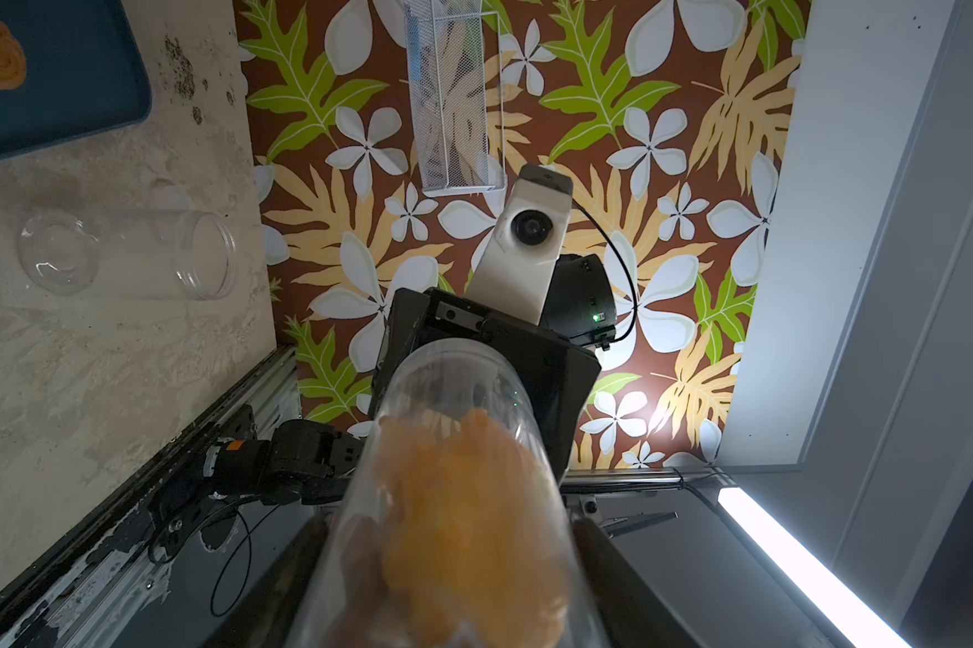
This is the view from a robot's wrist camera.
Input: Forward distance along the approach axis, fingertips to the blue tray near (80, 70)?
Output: 29.5 cm in the pointing direction.
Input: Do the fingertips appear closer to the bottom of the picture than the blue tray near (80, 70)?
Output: Yes.
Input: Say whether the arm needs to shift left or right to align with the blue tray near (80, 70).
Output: Going by the photo, left.
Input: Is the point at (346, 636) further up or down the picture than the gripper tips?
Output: The point at (346, 636) is further down in the picture.
